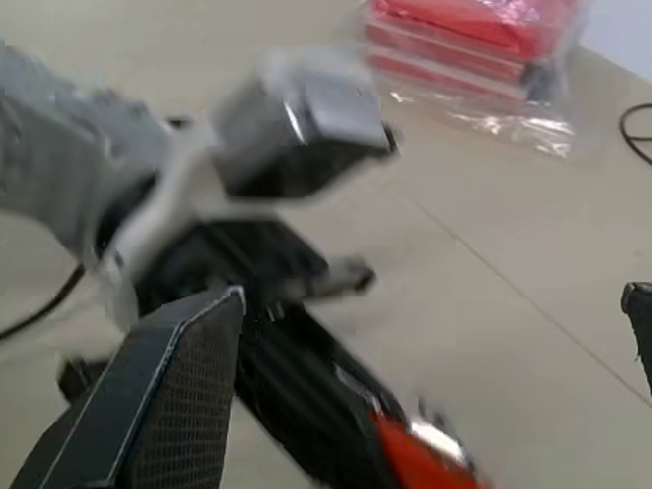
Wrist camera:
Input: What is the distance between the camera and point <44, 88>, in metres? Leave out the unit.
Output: 0.237
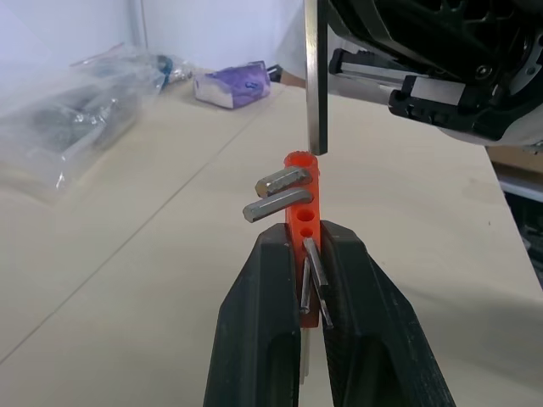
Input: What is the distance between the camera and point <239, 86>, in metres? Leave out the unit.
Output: 0.605
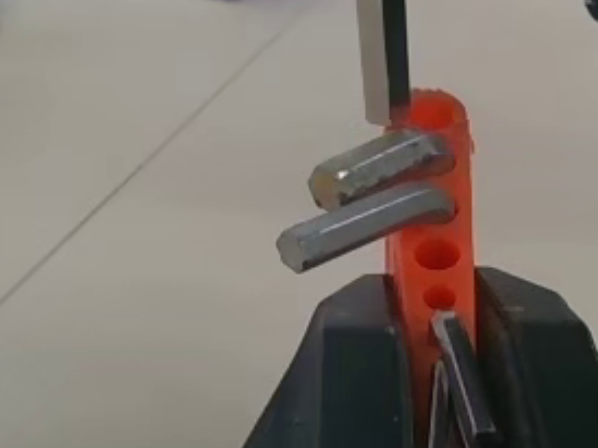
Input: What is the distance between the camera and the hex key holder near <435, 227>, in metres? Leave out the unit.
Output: 0.087
